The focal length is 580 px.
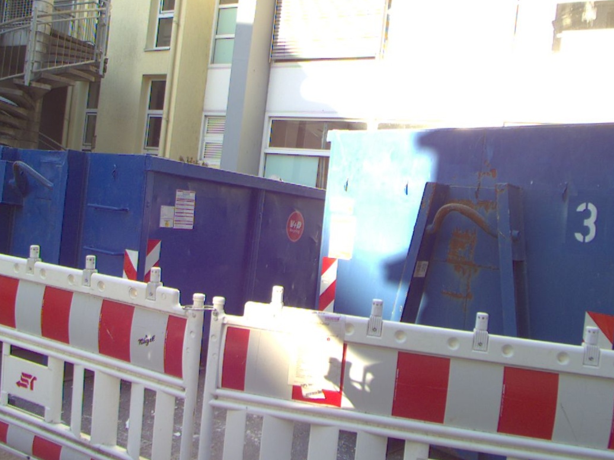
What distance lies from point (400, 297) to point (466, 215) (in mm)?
785

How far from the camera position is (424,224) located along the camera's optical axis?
11.7 ft

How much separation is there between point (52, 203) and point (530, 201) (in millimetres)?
3435

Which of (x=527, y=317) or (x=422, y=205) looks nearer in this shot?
(x=527, y=317)

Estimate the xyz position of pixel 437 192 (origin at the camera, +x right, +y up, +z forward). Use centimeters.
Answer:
(78, 22, 357)

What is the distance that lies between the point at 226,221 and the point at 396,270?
1653 mm

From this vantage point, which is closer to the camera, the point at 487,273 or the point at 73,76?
the point at 487,273

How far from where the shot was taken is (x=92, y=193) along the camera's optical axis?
4411 millimetres

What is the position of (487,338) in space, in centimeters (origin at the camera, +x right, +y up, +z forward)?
(106, -61, 348)

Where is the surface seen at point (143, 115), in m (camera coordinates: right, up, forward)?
(-3.52, 2.37, 12.44)

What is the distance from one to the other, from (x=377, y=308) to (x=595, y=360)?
137cm

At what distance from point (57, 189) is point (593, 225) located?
3.64m

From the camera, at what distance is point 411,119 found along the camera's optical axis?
415 inches

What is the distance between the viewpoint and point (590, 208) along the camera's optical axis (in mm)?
3158

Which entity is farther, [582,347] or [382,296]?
[382,296]

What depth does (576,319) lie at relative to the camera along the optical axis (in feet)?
10.4

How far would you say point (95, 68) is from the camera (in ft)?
35.5

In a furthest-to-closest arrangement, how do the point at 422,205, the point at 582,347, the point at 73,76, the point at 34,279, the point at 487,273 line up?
1. the point at 73,76
2. the point at 34,279
3. the point at 422,205
4. the point at 487,273
5. the point at 582,347

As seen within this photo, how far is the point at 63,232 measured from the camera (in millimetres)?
4368

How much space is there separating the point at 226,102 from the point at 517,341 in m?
10.2

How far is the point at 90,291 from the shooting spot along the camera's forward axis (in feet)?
14.2

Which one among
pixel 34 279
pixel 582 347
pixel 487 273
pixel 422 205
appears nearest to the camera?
pixel 582 347

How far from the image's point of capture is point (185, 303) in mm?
4632
